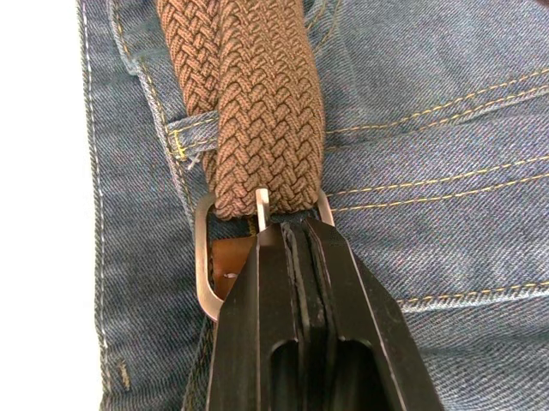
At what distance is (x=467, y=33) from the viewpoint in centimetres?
14.6

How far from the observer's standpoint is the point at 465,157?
119 mm

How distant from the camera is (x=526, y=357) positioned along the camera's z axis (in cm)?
9.6

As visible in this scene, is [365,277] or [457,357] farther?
[457,357]

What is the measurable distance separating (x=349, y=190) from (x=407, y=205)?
20mm

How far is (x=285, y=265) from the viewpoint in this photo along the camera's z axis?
0.070 m

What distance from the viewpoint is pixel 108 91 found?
14.3 centimetres

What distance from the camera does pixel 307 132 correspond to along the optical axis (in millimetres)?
98

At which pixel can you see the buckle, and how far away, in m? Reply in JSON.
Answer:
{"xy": [207, 266], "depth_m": 0.094}

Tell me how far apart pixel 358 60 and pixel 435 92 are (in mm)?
34

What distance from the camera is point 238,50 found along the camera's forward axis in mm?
103

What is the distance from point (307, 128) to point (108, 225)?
0.080 metres

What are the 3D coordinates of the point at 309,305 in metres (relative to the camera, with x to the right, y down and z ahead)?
(0.007, 0.019, 0.063)

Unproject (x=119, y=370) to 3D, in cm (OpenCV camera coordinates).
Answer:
(-4.7, 5.1, 10.3)

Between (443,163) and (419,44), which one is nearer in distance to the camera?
(443,163)

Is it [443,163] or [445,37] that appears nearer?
[443,163]

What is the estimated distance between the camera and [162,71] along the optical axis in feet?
0.407

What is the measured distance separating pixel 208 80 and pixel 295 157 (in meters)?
0.042
